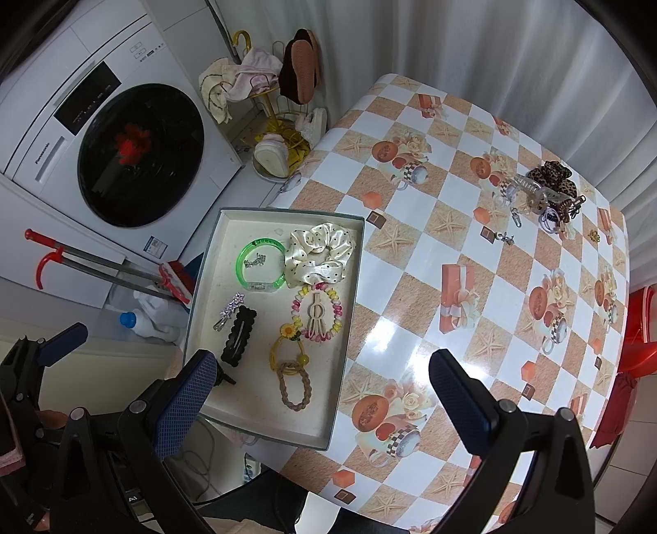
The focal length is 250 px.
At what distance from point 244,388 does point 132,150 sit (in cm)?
75.1

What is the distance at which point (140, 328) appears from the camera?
74.5 cm

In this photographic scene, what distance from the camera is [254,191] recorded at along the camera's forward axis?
1059 millimetres

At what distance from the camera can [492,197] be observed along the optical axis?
1.090ft

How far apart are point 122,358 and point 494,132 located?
3.628 feet

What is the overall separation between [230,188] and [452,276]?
1.063 meters

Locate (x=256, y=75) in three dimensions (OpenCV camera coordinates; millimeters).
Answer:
(-208, -646, 583)

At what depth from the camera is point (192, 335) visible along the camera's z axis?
30.9 cm

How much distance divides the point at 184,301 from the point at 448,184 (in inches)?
31.97

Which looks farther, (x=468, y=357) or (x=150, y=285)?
(x=150, y=285)

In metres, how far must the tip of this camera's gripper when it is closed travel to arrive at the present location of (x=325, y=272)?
0.161

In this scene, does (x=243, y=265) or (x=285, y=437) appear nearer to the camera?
(x=285, y=437)

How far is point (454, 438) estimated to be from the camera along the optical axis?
25.5 cm

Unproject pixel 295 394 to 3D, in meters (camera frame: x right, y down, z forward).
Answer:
(-0.034, 0.144, 0.295)

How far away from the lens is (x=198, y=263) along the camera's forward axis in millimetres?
975

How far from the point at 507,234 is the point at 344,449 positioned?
0.394 m

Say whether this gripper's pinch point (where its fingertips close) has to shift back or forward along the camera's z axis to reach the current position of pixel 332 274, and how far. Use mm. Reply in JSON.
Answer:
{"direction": "forward", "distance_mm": 158}

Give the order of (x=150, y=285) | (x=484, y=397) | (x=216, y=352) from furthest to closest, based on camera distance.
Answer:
(x=150, y=285) > (x=216, y=352) > (x=484, y=397)

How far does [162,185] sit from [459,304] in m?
0.938

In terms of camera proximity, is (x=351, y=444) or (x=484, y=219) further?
(x=484, y=219)

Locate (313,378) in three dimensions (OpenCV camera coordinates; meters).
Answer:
(-0.010, 0.121, 0.298)

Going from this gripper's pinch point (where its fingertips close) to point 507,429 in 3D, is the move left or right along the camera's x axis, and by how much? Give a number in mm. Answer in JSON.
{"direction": "right", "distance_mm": 56}

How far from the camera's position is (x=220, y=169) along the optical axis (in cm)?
95.2

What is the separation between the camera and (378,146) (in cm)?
37.7

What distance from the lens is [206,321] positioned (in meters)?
0.334

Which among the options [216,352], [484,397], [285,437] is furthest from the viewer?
[216,352]

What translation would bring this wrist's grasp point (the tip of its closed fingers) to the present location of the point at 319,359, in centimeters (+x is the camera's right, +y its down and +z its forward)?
(-0.5, 6.1, 17.4)
